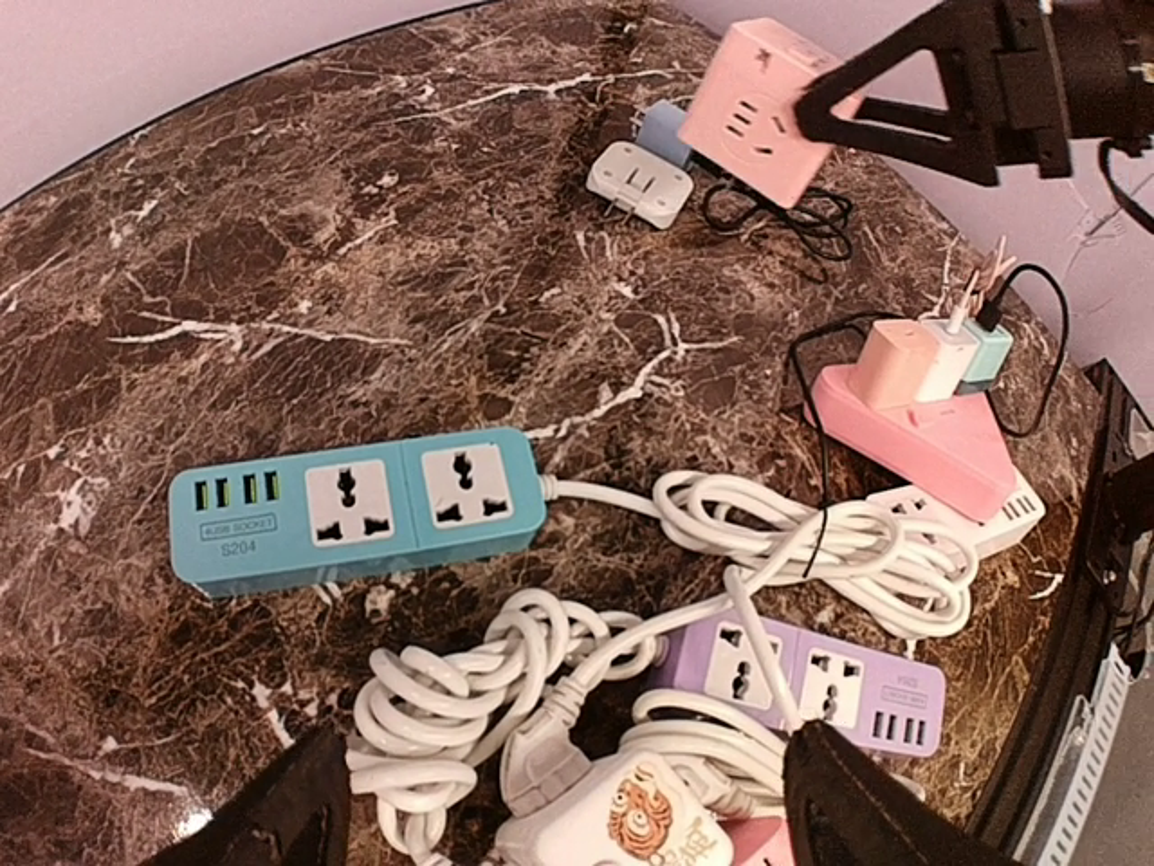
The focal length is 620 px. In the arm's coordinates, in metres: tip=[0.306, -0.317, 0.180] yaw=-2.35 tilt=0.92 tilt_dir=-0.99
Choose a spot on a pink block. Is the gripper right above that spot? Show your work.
Pink block: pixel (943, 446)
Spot straight below the gripper: (480, 744)
Error right in the picture ≈ 0.242 m
Error up in the picture ≈ 0.134 m
Picture right, in the arm's axes = (cos(yaw), sin(yaw)) = (cos(-2.35), sin(-2.35)) = (-0.703, -0.711)
Picture up, in the arm's axes = (-sin(yaw), cos(yaw)) = (0.711, -0.703)
Move = error right × picture right + error up × picture up = 0.242 × (-0.703, -0.711) + 0.134 × (0.711, -0.703) = (-0.075, -0.266) m
Goal = tip + move = (0.306, -0.317) + (-0.075, -0.266) = (0.231, -0.583) m
Distance to move = √((-0.075)² + (-0.266)²) = 0.276 m
Lined up (within 0.02 m)? 0.276 ≥ 0.02, so no
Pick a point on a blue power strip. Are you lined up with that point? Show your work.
Blue power strip: pixel (435, 500)
Spot straight below the gripper: (480, 744)
Error right in the picture ≈ -0.021 m
Error up in the picture ≈ 0.096 m
Picture right, in the arm's axes = (cos(yaw), sin(yaw)) = (cos(-2.35), sin(-2.35)) = (-0.703, -0.711)
Picture up, in the arm's axes = (-sin(yaw), cos(yaw)) = (0.711, -0.703)
Move = error right × picture right + error up × picture up = -0.021 × (-0.703, -0.711) + 0.096 × (0.711, -0.703) = (0.083, -0.053) m
Goal = tip + move = (0.306, -0.317) + (0.083, -0.053) = (0.389, -0.370) m
Distance to move = √(0.083² + (-0.053)²) = 0.098 m
Lined up (within 0.02 m)? 0.098 ≥ 0.02, so no
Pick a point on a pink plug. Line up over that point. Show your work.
Pink plug: pixel (760, 839)
Spot straight below the gripper: (480, 744)
Error right in the picture ≈ 0.097 m
Error up in the picture ≈ -0.042 m
Picture right, in the arm's axes = (cos(yaw), sin(yaw)) = (cos(-2.35), sin(-2.35)) = (-0.703, -0.711)
Picture up, in the arm's axes = (-sin(yaw), cos(yaw)) = (0.711, -0.703)
Move = error right × picture right + error up × picture up = 0.097 × (-0.703, -0.711) + (-0.042) × (0.711, -0.703) = (-0.098, -0.039) m
Goal = tip + move = (0.306, -0.317) + (-0.098, -0.039) = (0.208, -0.356) m
Distance to move = √((-0.098)² + (-0.039)²) = 0.105 m
Already lined up (within 0.02 m)? 0.105 ≥ 0.02, so no
